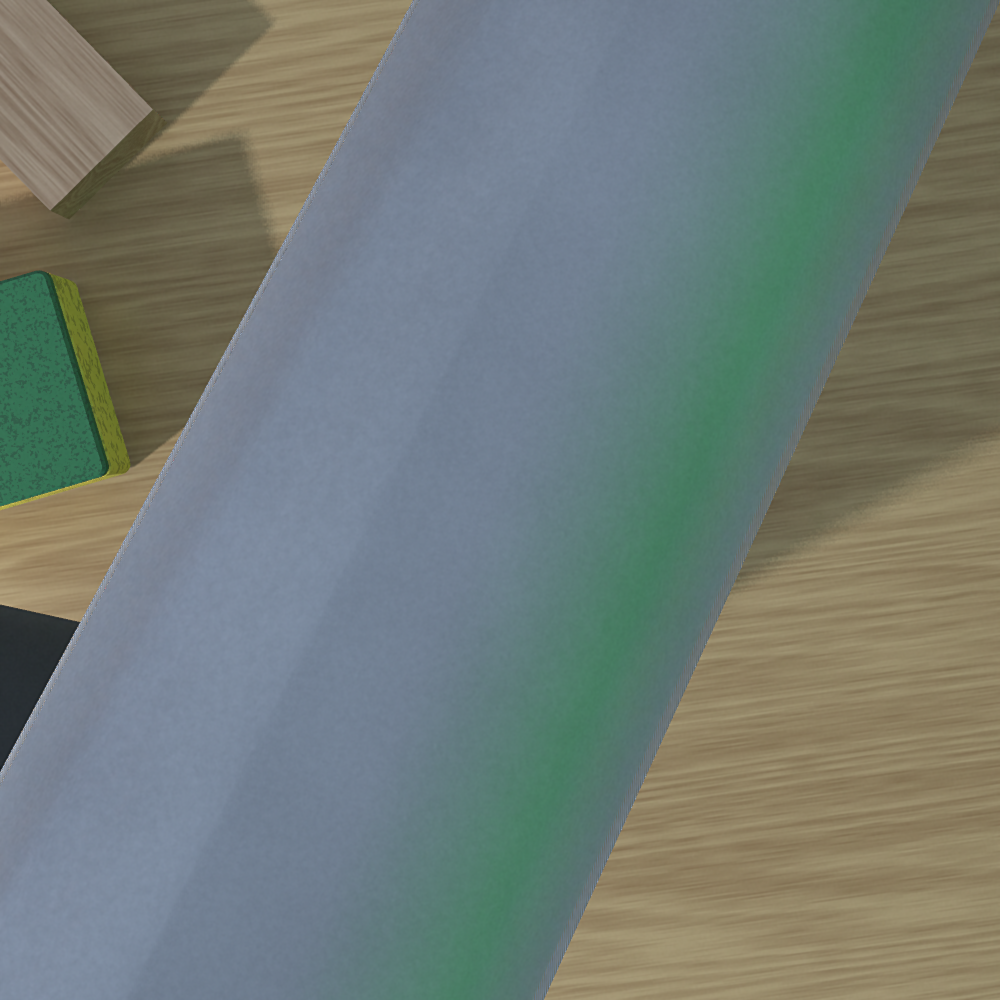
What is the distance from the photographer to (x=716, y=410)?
0.212 m

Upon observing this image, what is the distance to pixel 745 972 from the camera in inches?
23.05

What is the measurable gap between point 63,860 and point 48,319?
36.5 centimetres

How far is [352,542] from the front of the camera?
0.198 meters

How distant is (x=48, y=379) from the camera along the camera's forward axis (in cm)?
53.9

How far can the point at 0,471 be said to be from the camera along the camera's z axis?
540 mm

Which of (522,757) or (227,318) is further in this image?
(227,318)

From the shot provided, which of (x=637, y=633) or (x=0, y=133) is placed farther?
(x=0, y=133)

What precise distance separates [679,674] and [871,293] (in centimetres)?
38.0

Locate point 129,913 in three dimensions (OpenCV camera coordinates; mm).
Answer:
(-39, 43, 191)

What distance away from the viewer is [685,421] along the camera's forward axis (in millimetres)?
210

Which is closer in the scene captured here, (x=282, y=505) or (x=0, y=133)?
(x=282, y=505)

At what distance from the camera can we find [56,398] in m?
0.539

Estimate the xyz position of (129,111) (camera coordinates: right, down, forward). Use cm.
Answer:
(-11.2, -11.8, 55.0)

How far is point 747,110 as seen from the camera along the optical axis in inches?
8.36

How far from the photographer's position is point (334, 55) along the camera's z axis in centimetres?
57.3

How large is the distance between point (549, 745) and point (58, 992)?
58 mm

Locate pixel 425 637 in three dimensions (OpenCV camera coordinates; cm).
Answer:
(-0.8, 1.5, 19.7)

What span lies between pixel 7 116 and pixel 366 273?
0.376m

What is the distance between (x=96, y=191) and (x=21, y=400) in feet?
0.255

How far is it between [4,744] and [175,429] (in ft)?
0.729
